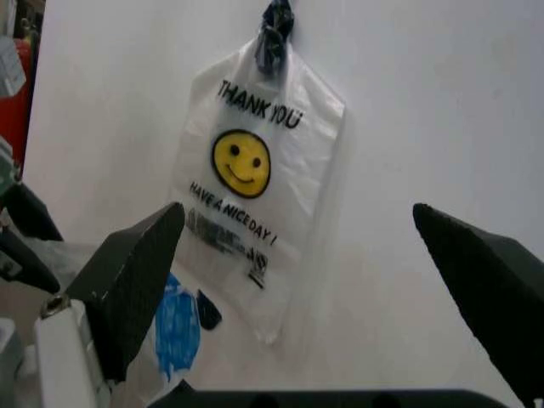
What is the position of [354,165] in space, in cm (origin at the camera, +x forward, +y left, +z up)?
(42.0, -13.0, 4.6)

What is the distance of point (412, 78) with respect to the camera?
38.7 cm

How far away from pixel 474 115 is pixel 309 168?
22.3 centimetres

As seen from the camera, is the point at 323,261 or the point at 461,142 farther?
the point at 323,261

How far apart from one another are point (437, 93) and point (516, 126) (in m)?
0.095

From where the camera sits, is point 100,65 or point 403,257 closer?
point 403,257

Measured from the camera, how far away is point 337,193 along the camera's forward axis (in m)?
0.432

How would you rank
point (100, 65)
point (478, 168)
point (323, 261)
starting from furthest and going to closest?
1. point (100, 65)
2. point (323, 261)
3. point (478, 168)

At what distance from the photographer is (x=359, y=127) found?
417 mm

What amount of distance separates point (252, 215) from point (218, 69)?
0.703 feet

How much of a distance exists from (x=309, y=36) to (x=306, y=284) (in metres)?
0.304

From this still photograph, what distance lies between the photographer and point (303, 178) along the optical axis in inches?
17.06

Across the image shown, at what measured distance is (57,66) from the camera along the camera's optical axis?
30.47 inches

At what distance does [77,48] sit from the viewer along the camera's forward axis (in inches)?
28.75

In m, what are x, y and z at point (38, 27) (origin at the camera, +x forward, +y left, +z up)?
(0.866, 0.736, 0.424)

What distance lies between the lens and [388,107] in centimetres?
40.0

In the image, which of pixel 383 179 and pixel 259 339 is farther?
pixel 259 339

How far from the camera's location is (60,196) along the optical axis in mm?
764

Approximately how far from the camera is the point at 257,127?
48.1cm

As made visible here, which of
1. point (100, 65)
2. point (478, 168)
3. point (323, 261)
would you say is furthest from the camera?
point (100, 65)

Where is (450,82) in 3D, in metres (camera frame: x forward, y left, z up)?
(0.367, -0.243, 0.124)

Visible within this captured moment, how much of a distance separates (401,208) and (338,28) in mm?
230

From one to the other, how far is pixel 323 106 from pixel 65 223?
741 mm
